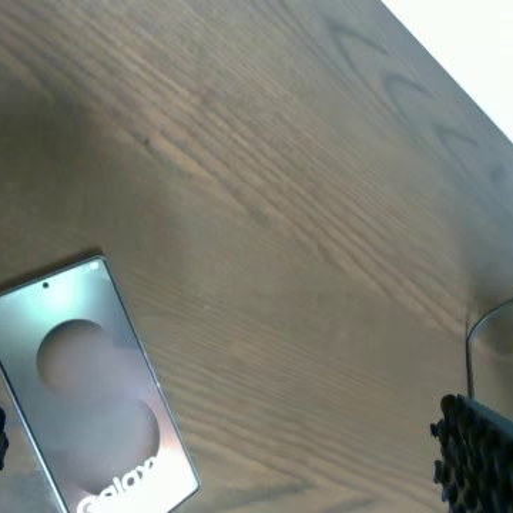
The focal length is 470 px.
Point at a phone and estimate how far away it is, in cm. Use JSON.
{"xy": [70, 355], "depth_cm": 27.0}
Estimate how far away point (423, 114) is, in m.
0.553
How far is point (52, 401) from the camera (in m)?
0.260
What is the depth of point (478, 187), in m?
0.605
